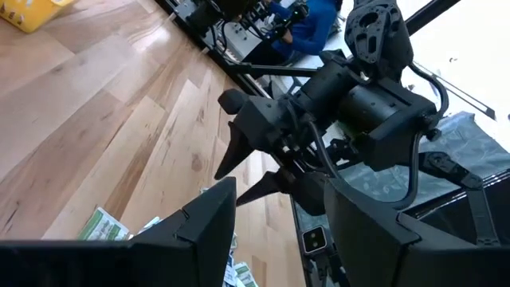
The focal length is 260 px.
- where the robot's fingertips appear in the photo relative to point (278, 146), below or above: below
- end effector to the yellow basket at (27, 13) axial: 187mm
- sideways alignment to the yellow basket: left 239mm
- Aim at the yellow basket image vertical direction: up
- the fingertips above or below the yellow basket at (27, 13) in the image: below
